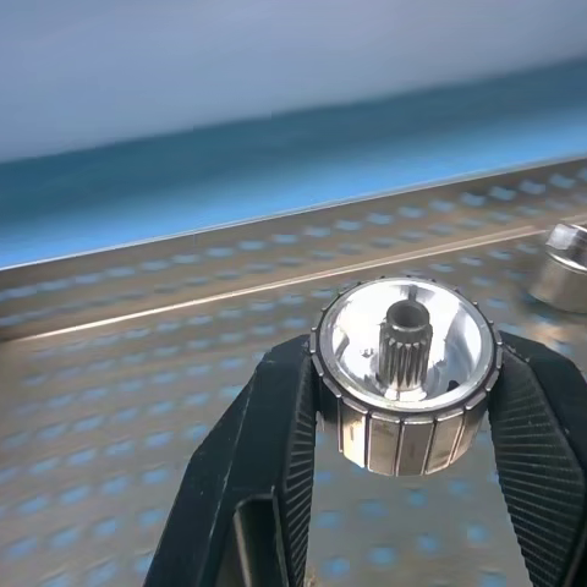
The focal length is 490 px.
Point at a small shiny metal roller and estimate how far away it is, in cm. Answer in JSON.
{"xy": [407, 354], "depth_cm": 8.7}
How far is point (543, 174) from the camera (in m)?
0.247
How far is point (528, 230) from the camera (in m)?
0.263
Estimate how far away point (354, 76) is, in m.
0.363
